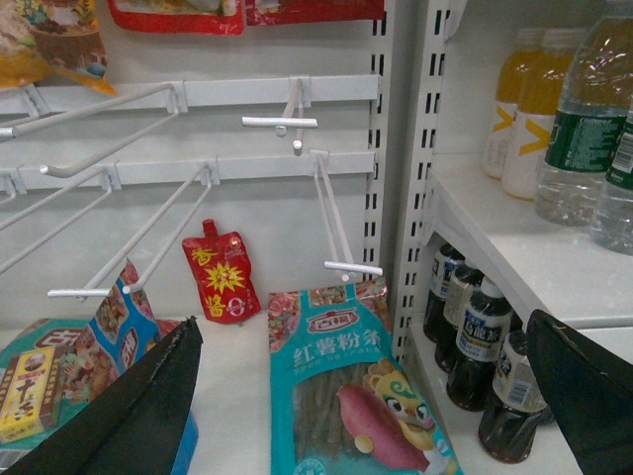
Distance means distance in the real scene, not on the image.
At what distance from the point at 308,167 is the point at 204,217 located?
0.574 ft

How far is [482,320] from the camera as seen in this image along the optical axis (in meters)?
0.49

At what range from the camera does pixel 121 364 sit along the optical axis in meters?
0.35

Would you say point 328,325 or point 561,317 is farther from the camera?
point 328,325

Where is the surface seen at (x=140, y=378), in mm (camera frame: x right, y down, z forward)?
(-35, 25, 76)

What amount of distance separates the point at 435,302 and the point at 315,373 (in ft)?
0.80

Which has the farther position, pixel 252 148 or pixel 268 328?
pixel 268 328

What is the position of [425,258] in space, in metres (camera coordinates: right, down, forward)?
(0.169, 0.015, 0.667)

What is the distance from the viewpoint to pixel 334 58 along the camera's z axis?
0.50 metres

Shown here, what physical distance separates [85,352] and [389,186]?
471 mm

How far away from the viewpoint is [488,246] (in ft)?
1.30

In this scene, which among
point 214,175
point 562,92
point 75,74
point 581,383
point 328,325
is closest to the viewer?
point 581,383

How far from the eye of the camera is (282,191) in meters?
0.58

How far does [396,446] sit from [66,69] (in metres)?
0.54

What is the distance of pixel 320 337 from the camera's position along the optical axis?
56.7cm

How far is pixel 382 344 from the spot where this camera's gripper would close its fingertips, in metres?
0.47

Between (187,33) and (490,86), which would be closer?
(187,33)

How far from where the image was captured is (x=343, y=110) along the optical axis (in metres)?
0.53

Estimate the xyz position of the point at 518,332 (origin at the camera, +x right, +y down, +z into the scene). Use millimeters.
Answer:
(220, 94, 447)

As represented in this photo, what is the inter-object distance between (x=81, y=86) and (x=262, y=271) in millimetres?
348

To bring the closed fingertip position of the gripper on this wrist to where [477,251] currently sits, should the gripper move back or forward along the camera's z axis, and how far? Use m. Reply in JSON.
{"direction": "forward", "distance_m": 0.330}

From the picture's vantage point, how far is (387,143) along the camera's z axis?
60.9 cm

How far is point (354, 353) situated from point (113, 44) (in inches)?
18.82

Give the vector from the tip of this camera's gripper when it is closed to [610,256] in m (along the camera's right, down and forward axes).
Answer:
(0.257, -0.017, 0.266)

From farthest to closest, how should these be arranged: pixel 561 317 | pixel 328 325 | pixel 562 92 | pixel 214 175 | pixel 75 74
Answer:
pixel 328 325 > pixel 214 175 > pixel 75 74 > pixel 562 92 > pixel 561 317

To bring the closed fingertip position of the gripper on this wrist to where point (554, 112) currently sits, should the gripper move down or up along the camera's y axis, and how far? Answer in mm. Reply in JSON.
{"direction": "up", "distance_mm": 171}

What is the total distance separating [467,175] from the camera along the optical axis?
55.7cm
